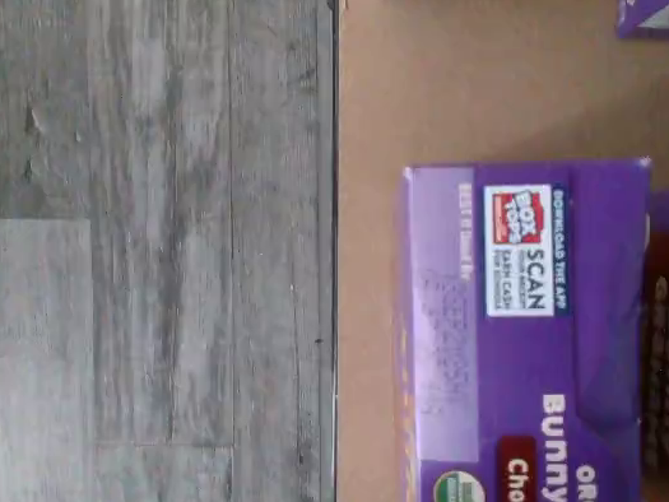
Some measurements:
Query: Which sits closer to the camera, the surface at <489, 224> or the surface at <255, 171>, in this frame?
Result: surface at <489, 224>
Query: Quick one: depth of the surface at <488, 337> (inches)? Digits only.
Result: 5.6
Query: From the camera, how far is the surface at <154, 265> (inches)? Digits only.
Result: 16.7
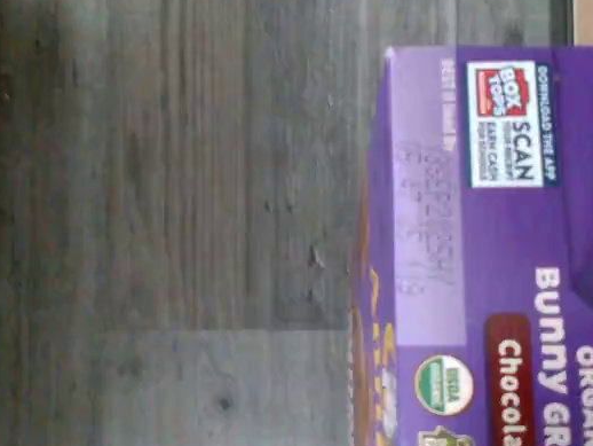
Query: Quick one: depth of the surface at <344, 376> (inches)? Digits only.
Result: 19.5
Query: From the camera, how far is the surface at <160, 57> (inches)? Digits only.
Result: 20.5
